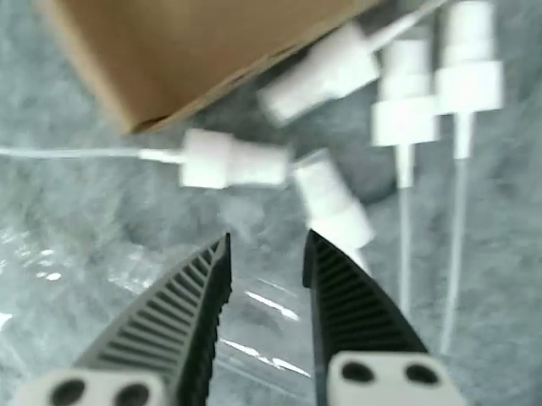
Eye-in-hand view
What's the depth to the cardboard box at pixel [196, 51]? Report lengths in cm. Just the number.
13.8
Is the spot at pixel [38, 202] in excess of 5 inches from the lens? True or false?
true
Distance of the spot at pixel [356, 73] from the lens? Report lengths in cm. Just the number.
12.7
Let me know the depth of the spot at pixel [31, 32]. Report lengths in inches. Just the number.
5.6
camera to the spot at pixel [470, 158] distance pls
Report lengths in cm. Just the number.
14.5
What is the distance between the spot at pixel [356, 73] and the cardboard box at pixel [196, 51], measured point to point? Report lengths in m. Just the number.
0.057
